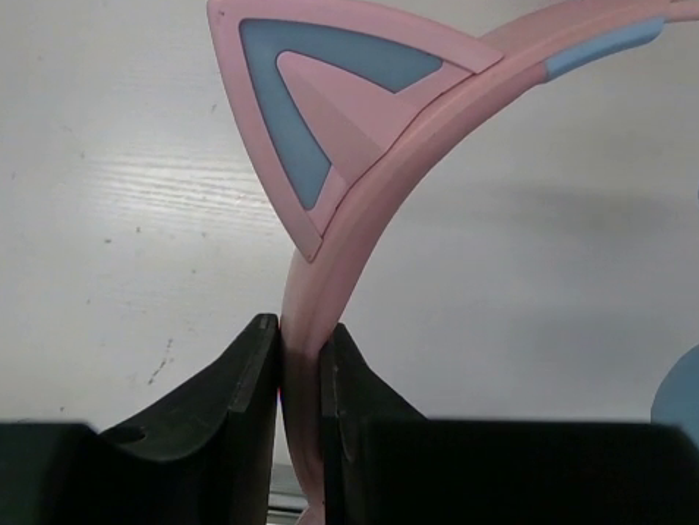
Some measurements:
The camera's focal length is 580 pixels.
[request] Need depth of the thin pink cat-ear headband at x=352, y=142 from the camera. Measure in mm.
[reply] 113 millimetres
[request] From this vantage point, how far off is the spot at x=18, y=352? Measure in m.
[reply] 0.445 metres
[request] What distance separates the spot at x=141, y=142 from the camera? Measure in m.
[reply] 0.437 metres
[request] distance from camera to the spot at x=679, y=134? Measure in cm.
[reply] 44.0 centimetres
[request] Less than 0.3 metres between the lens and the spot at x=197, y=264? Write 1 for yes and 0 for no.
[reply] 0
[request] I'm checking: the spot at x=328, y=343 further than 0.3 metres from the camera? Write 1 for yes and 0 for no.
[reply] 0
